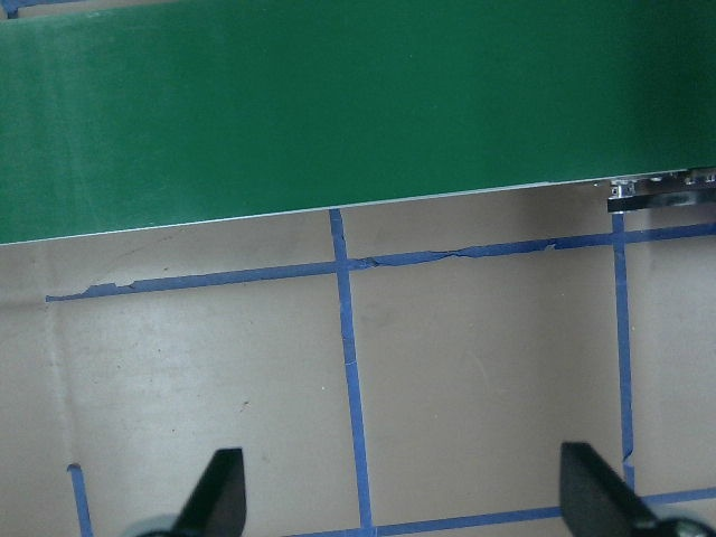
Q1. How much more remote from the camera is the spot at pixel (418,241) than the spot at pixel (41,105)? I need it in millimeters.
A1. 81 mm

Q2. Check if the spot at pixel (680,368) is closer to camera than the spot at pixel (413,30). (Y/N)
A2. N

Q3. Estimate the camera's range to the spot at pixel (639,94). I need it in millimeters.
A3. 360 mm

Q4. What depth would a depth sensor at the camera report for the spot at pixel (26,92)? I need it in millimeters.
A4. 355 mm

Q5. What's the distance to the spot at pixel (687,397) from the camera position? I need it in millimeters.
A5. 460 mm

